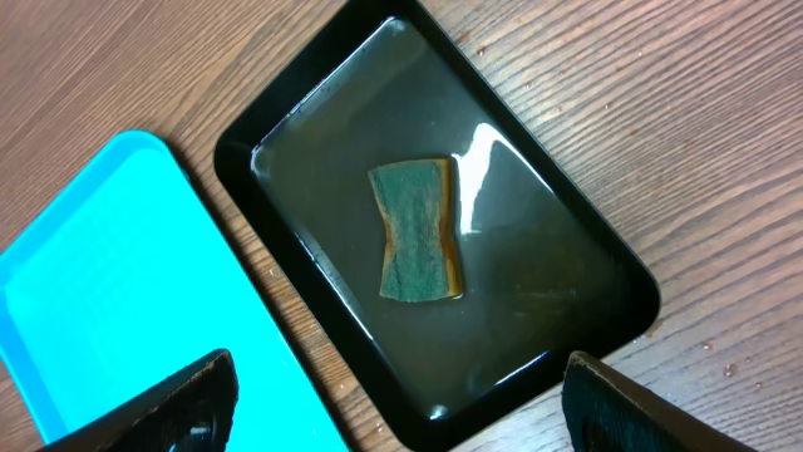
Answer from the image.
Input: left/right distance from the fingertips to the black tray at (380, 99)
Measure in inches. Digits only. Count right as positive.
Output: -0.6
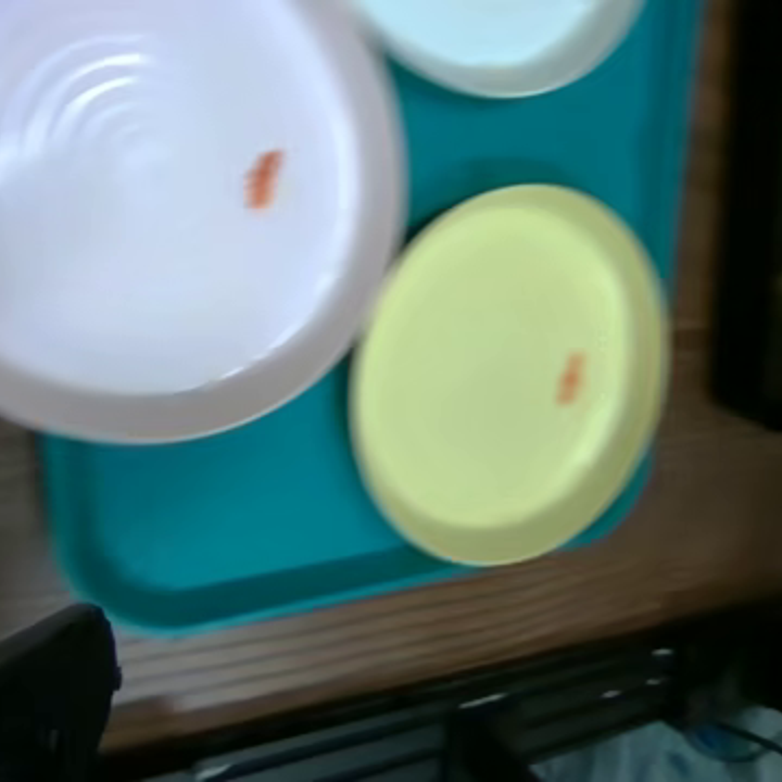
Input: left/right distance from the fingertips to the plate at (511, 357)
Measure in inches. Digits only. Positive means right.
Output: 1.1
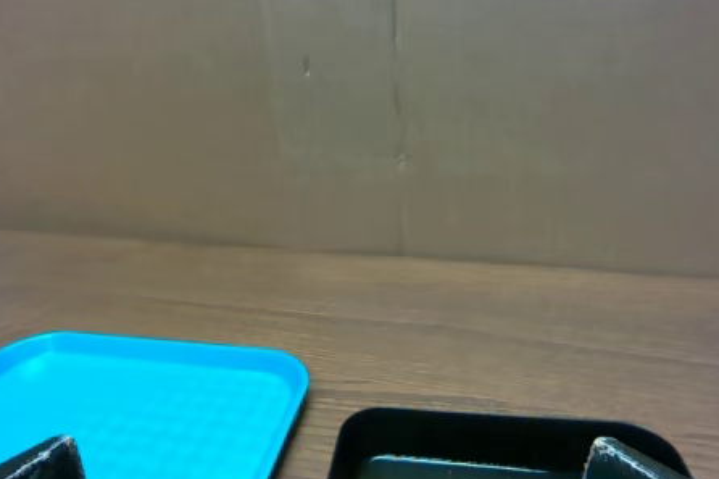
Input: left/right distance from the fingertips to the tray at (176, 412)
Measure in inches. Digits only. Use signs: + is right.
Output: -4.7
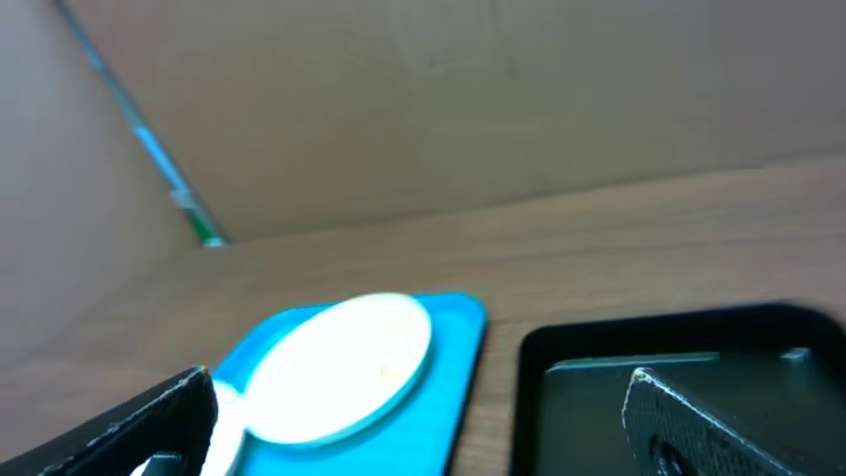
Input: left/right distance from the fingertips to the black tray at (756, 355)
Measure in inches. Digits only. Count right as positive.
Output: 8.6
